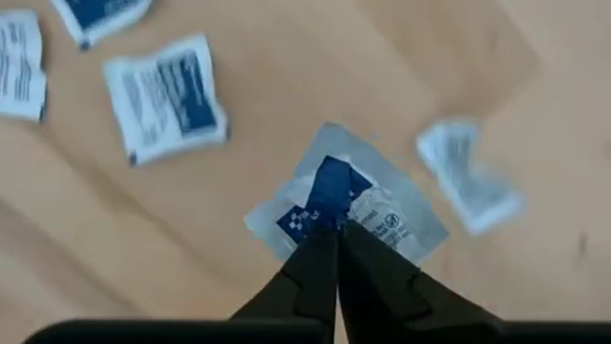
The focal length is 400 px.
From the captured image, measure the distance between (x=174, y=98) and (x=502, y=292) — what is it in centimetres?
20.8

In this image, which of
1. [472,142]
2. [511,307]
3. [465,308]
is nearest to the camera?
[465,308]

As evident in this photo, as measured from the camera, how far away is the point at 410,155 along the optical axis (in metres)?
0.204

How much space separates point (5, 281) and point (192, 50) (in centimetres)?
15.9

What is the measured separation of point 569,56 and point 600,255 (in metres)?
0.115

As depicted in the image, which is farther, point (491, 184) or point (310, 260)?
point (491, 184)

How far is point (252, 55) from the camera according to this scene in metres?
0.183

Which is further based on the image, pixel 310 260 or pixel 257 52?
pixel 257 52

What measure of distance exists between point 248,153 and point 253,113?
0.020m

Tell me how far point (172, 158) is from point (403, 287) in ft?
0.500

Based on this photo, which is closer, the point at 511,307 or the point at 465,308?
the point at 465,308

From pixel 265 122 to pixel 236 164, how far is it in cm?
2.6

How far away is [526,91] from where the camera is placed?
0.652ft

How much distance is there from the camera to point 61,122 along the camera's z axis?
0.608ft

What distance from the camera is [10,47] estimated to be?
172 mm

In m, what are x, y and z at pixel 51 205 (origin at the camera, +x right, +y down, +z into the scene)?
(-0.127, 0.017, 0.197)

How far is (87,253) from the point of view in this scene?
0.207m

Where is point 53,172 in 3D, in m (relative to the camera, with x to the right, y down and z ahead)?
(-0.123, 0.000, 0.192)

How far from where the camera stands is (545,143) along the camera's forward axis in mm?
208

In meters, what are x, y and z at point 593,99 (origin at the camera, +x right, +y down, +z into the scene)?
(0.143, -0.036, 0.203)

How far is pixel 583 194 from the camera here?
0.219 meters

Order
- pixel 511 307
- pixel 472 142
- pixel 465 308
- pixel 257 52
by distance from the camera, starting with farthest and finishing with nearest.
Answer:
pixel 511 307, pixel 472 142, pixel 257 52, pixel 465 308

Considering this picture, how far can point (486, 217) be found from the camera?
0.218 m
